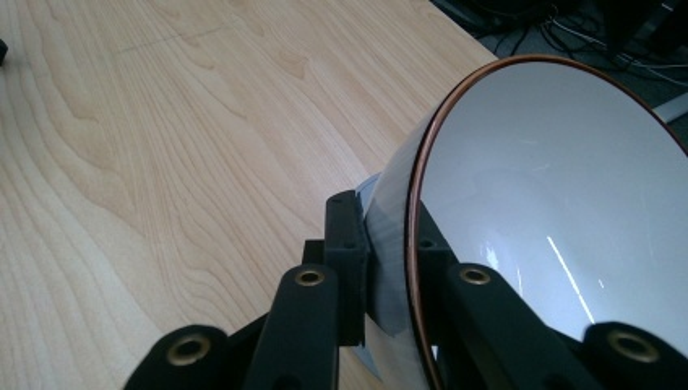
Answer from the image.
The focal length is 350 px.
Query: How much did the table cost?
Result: Can't tell from the photo.
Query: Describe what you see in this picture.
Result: A black gripper is closed on the edge of a shiny white bowl-like container with a brown rim, over a light wooden table with cables on the floor beyond it.
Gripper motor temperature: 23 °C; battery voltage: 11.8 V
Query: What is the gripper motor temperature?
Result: 23 °C
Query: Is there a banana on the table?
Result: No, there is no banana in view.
Query: Work out how far the bowl at pixel column 554, row 181 is from the camera's viewpoint.
Result: 15.3 centimetres
